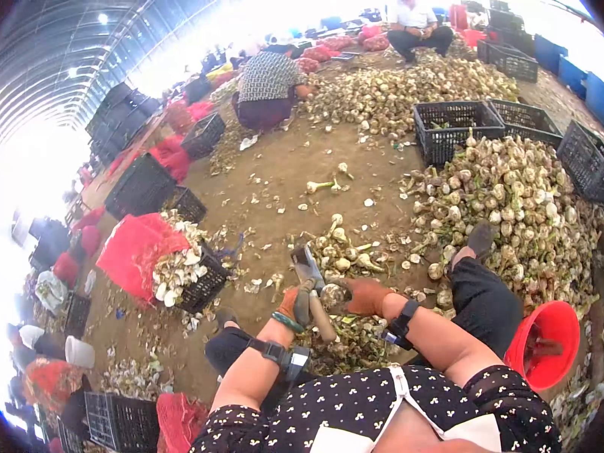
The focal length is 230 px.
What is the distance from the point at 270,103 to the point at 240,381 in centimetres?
160.6

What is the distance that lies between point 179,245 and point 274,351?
64.2cm

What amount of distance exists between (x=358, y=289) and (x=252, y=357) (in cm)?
23.2

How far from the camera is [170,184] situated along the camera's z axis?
51.96 inches

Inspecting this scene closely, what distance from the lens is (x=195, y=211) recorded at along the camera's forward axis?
4.370ft

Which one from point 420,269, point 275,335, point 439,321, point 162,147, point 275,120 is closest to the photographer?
point 439,321

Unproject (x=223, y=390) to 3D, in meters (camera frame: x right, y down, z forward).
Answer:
(-0.128, 0.269, 0.294)

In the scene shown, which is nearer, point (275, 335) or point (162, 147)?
point (275, 335)

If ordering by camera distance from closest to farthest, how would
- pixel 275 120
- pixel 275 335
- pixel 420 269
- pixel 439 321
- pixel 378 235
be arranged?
pixel 439 321 < pixel 275 335 < pixel 420 269 < pixel 378 235 < pixel 275 120

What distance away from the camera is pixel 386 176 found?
1054 mm

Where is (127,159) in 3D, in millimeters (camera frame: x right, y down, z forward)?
(-2803, -1067, 2840)

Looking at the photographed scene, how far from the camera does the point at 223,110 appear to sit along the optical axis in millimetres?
2419

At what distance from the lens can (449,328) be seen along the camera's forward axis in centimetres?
29.0

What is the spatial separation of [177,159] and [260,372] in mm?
1974

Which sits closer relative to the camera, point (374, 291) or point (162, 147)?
point (374, 291)

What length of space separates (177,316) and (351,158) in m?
1.24

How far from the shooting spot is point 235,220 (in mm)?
1256

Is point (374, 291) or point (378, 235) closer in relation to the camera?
point (374, 291)

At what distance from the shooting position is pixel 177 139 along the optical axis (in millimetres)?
1949

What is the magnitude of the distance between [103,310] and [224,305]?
116.1cm

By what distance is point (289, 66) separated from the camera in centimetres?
131.8

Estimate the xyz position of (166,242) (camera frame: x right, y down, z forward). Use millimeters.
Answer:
(-545, 65, 822)

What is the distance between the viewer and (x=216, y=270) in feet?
3.25
